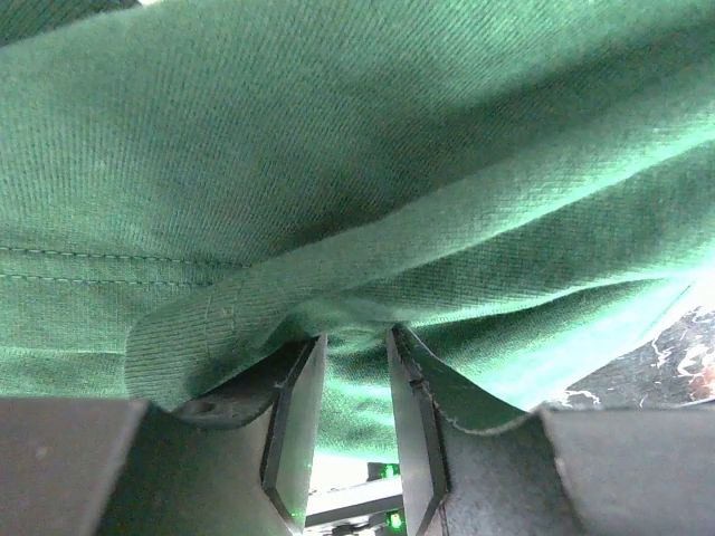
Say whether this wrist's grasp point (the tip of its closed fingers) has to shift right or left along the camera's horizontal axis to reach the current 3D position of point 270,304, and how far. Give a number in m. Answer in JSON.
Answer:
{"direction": "left", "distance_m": 0.020}

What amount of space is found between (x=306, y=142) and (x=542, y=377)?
134 mm

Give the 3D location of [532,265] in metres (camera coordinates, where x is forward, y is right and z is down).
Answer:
(0.122, 0.049, -0.002)

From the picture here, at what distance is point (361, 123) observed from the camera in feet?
0.321

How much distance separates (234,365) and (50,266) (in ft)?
0.170

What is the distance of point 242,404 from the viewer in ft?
0.243

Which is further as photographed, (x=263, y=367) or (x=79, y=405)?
(x=263, y=367)

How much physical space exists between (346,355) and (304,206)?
0.192 feet

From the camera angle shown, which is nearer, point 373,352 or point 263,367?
point 263,367

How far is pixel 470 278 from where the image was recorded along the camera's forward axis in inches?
4.78

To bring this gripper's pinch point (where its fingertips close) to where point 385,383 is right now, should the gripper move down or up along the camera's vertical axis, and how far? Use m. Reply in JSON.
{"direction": "down", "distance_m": 0.020}

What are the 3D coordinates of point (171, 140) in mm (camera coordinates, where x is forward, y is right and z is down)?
(95, -41, -29)

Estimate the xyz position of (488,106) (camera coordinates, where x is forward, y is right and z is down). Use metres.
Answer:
(0.101, 0.030, -0.039)

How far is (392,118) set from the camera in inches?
3.87

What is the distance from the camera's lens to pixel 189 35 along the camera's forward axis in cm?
8.0

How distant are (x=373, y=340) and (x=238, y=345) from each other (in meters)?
0.048

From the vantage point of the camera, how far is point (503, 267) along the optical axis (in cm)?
12.1

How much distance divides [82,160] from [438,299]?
0.093m

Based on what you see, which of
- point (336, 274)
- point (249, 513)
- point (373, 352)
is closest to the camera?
point (249, 513)

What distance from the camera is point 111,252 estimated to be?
0.111 metres

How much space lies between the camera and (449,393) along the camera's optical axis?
3.27 inches

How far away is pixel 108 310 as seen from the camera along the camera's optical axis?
12.0 cm

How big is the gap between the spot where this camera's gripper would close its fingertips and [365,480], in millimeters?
220

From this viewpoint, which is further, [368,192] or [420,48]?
[368,192]

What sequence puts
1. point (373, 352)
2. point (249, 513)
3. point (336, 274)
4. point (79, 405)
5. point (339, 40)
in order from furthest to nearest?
point (373, 352) → point (336, 274) → point (339, 40) → point (249, 513) → point (79, 405)

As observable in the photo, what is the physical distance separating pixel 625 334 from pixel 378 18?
5.83 inches

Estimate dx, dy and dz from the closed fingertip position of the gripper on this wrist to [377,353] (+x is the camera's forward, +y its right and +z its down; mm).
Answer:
(0, 8, 9)
